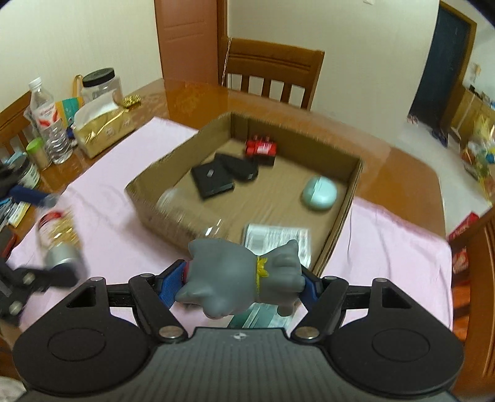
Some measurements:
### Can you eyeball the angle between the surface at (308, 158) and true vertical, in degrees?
4 degrees

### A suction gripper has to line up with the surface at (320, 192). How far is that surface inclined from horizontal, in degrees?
7 degrees

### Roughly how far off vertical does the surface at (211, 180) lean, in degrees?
86 degrees

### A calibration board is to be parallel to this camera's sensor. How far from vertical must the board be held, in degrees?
50 degrees

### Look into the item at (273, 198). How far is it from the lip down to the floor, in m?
0.059 m

